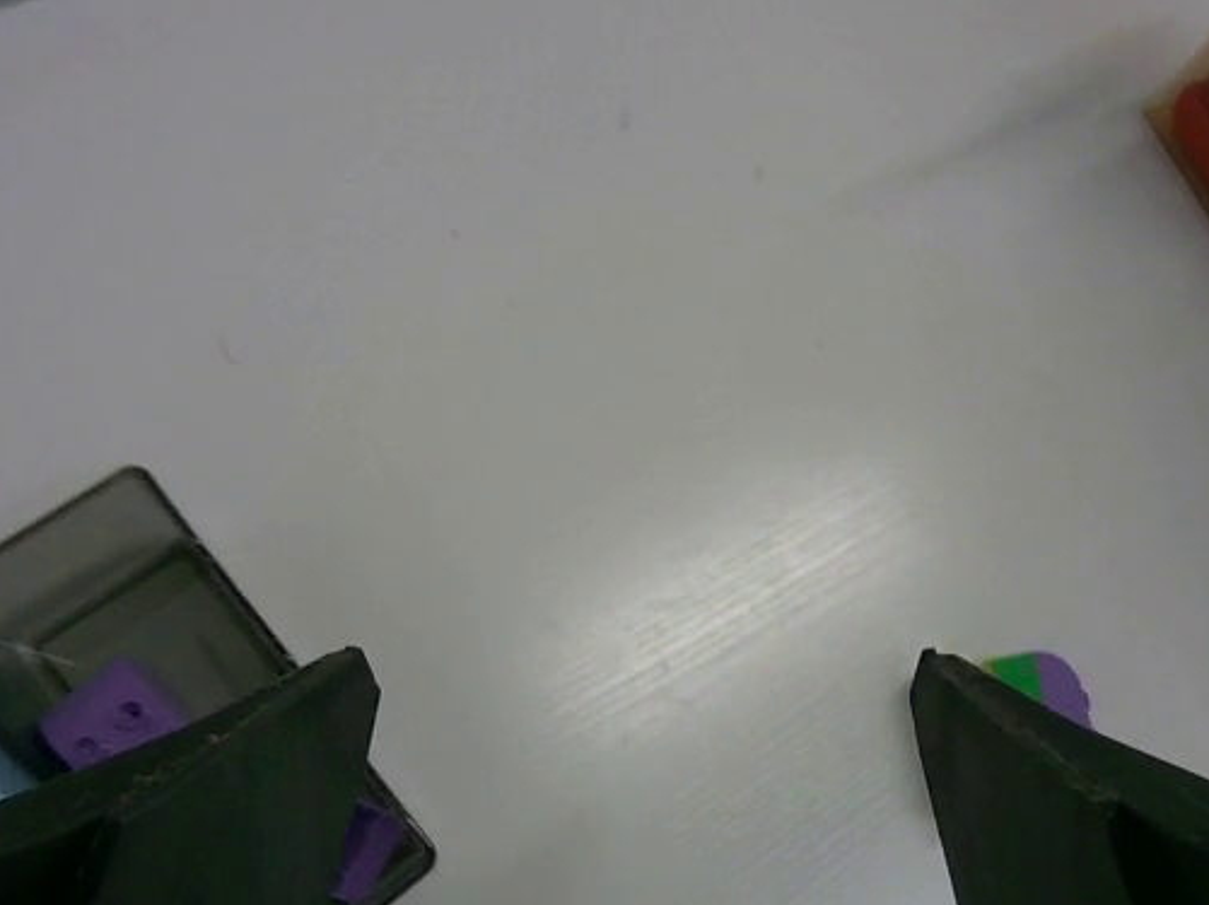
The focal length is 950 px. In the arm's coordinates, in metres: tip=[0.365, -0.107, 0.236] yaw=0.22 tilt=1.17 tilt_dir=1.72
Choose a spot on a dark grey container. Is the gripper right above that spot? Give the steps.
Dark grey container: at (131, 515)
Going straight down, the gripper lands at: (554, 778)
Error right in the image ≈ -0.148 m
Error up in the image ≈ 0.082 m
Image right, in the arm's axes = (cos(yaw), sin(yaw)) = (cos(0.22), sin(0.22)) = (0.976, 0.218)
Image up, in the arm's axes = (-sin(yaw), cos(yaw)) = (-0.218, 0.976)
Move = error right × image right + error up × image up = -0.148 × (0.976, 0.218) + 0.082 × (-0.218, 0.976) = (-0.162, 0.048) m
Target = tip + move = (0.365, -0.107) + (-0.162, 0.048) = (0.203, -0.059) m
Distance to move = √((-0.162)² + 0.048²) = 0.169 m
Lined up (within 0.02 m)? 0.169 ≥ 0.02, so no
